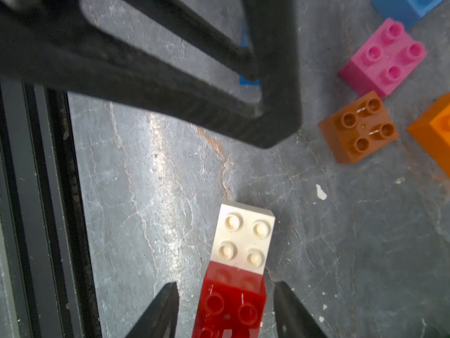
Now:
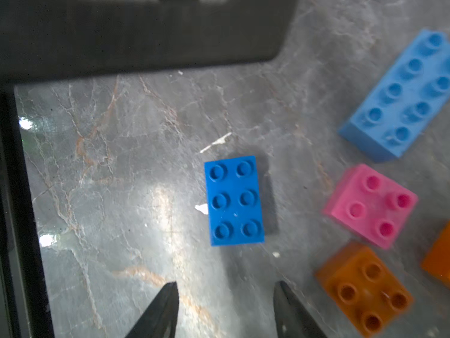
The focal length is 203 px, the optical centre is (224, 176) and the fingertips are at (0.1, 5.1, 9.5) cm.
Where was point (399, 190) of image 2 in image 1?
[412, 42]
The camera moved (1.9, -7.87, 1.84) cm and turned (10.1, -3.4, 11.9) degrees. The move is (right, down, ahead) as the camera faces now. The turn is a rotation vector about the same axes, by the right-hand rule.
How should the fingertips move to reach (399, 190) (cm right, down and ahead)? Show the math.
In image 1: (412, 42)
Lens distortion: small
Without the rotation = (412, 42) rotated by (-10.1, 3.4, -11.9) degrees = (386, 50)
Disparity in y = 50 − 190 = -140 px
Pixels from centre = 50 − 176 = -126 px
Depth = (focal length × move down − pixels from centre × move ahead) ÷ disparity = (203 × (-7.87) − (-126) × 1.84) ÷ (-140) = (-1597.61 − (-231.84)) ÷ (-140) = -1365.77 ÷ (-140) = 9.8 cm
Right of the camera = (x − centre x) × depth ÷ focal length = (399 − 224) × 9.8 ÷ 203 = 8.4 cm
Down from the camera = (y − centre y) × depth ÷ focal length = (190 − 176) × 9.8 ÷ 203 = 0.7 cm
From the fingertips = (right, down, depth) − fingertips = (8.4, 0.7, 9.8) − (0.1, 5.1, 9.5) = (8.3, -4.4, 0.3) cm
If I closed now, would that point be between the fingertips? no
